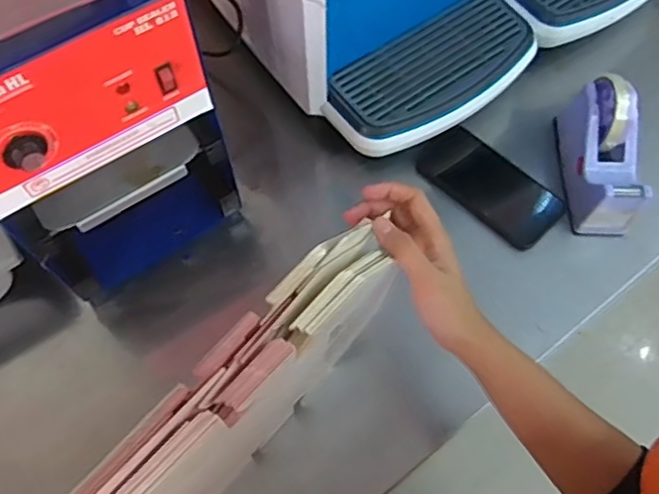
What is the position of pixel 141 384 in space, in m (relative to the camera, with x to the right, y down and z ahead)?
(-0.210, 0.153, 0.697)

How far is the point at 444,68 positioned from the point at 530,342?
32.6cm

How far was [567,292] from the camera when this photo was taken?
698mm

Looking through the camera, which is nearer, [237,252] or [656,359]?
[237,252]

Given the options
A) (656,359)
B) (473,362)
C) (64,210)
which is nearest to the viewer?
(473,362)

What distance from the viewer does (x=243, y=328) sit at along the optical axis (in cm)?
37.7

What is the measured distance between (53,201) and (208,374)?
305 millimetres

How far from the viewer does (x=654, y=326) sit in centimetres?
189.5

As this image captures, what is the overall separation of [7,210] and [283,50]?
32.9 centimetres

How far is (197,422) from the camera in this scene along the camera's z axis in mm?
356

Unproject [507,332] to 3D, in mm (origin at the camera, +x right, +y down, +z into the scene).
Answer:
(196, 94, 687)

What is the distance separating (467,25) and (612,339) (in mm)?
1475

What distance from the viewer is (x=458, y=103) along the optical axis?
716mm

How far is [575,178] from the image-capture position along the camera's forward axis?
0.715 metres

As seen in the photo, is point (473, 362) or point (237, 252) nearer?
point (473, 362)

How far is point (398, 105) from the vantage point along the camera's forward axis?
70.2 cm

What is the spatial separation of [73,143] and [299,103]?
0.315 metres

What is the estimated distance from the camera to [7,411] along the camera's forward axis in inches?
25.43

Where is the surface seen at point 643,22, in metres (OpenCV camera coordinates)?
(0.433, -0.310, 0.861)

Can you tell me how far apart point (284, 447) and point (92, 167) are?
0.355 m

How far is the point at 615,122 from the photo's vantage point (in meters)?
0.677

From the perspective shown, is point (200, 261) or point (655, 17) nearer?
point (200, 261)

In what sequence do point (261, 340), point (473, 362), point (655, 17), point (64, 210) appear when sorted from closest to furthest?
point (261, 340) < point (473, 362) < point (64, 210) < point (655, 17)
